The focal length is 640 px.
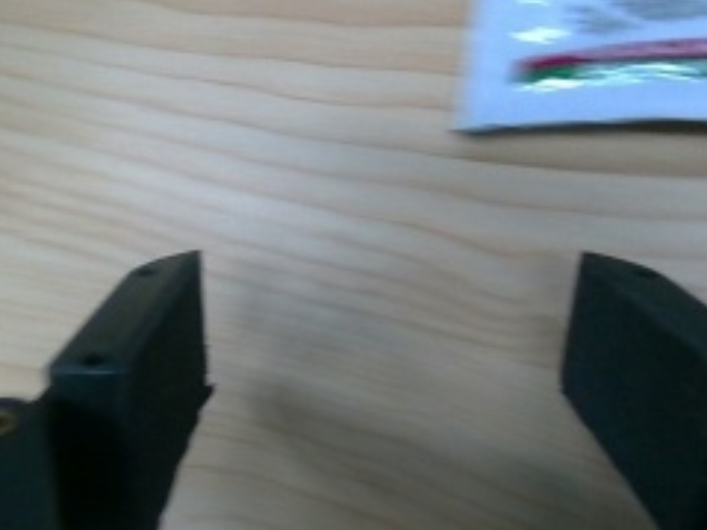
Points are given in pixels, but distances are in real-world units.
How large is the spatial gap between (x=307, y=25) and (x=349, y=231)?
0.054m

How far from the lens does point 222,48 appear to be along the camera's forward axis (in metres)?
0.149

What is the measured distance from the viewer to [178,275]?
0.280ft

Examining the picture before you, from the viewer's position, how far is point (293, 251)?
0.413 feet

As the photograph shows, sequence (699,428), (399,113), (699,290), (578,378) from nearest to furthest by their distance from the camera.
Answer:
(699,428) < (578,378) < (699,290) < (399,113)

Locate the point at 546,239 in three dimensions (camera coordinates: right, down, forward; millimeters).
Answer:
(35, -5, 118)

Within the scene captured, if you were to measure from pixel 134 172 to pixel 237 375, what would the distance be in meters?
0.054

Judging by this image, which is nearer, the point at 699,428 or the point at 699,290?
the point at 699,428

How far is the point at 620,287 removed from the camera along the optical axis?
8.0 cm

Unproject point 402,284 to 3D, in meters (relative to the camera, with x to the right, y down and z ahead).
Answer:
(0.009, 0.004, 0.119)

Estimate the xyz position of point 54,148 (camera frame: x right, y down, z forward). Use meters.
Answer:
(-0.070, -0.027, 0.146)

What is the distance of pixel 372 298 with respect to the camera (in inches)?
4.70

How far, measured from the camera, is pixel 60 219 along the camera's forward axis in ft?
0.453

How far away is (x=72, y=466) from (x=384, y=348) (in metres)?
0.060

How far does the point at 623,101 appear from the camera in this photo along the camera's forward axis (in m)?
0.123

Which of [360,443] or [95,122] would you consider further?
[95,122]

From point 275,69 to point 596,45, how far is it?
0.067 metres

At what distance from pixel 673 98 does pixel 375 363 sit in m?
0.074

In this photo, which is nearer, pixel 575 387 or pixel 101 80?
pixel 575 387

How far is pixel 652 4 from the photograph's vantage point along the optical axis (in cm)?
13.0

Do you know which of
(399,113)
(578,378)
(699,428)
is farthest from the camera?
(399,113)

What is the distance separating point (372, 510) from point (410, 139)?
0.071 metres

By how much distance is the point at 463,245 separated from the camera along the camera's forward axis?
0.395 feet
